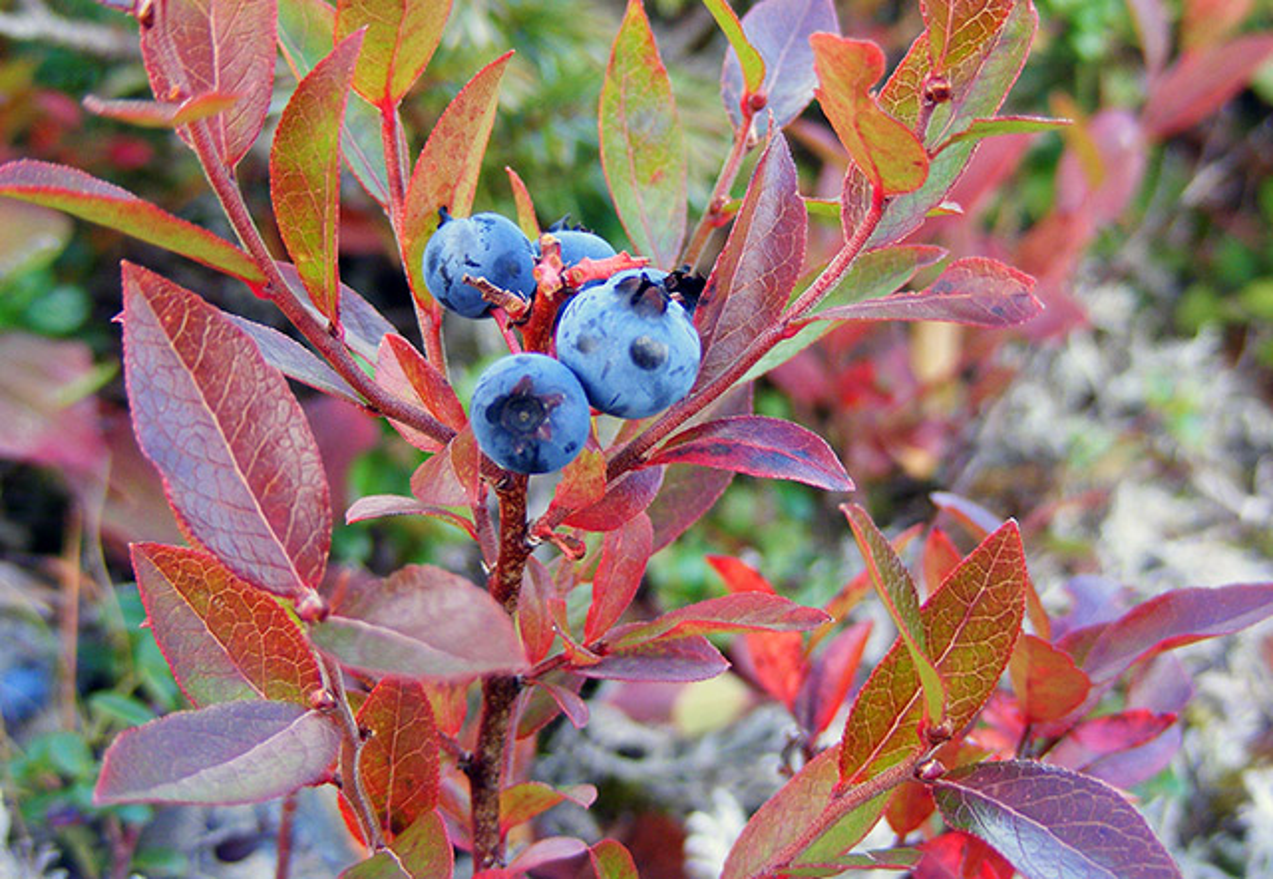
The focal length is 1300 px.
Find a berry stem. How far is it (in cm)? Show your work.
Location: (752, 351)
Edge pixels: (565, 514), (884, 203)
Size in the image = sqrt((884 - 565)^2 + (514 - 203)^2) = 446 px
Physical size: about 3.0 cm
Depth = focal length * physical size / size in the image = 1300 * 3.0 / 446 = 8.7 cm
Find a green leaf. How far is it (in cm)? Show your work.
Location: (313, 174)
Edge pixels: (315, 307), (337, 46)
Size in the image = sqrt((337 - 315)^2 + (307 - 46)^2) = 262 px
Physical size: about 1.7 cm
Depth = focal length * physical size / size in the image = 1300 * 1.7 / 262 = 8.4 cm
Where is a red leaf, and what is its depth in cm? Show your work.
Location: (223, 438)
Edge pixels: (128, 263), (307, 589)
Size in the image = sqrt((307 - 128)^2 + (589 - 263)^2) = 372 px
Physical size: about 2.2 cm
Depth = focal length * physical size / size in the image = 1300 * 2.2 / 372 = 7.7 cm
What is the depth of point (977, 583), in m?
0.087
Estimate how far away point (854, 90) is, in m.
0.076
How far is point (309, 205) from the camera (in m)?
0.083
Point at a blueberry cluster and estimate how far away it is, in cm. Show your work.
Location: (591, 341)
Edge pixels: (426, 245), (665, 408)
Size in the image = sqrt((665 - 426)^2 + (408 - 245)^2) = 289 px
Physical size: about 1.7 cm
Depth = focal length * physical size / size in the image = 1300 * 1.7 / 289 = 7.6 cm
